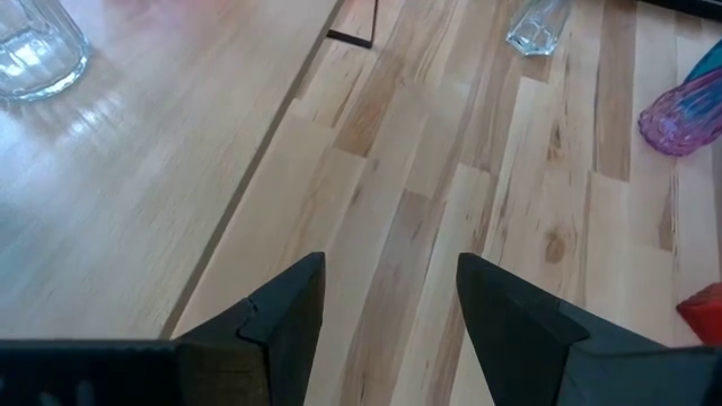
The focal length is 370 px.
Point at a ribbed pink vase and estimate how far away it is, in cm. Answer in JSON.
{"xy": [680, 122], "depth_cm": 37.6}
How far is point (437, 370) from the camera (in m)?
0.29
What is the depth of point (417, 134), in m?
0.39
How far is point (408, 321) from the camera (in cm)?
30.7
